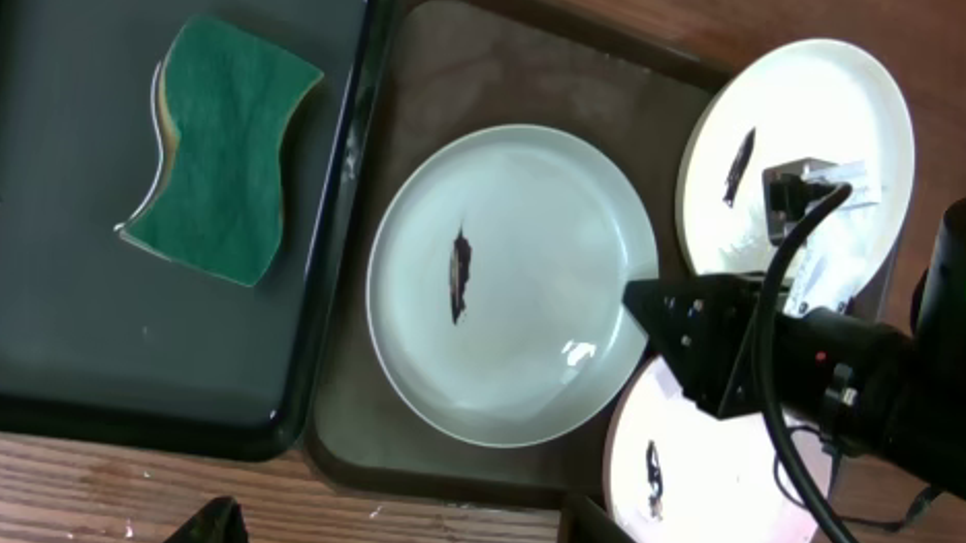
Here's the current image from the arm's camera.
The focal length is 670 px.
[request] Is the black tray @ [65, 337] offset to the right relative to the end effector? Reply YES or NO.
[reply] NO
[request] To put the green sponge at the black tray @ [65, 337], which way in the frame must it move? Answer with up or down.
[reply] down
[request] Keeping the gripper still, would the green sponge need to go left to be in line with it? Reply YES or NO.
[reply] NO
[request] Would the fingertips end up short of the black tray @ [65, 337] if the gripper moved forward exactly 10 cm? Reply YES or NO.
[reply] YES
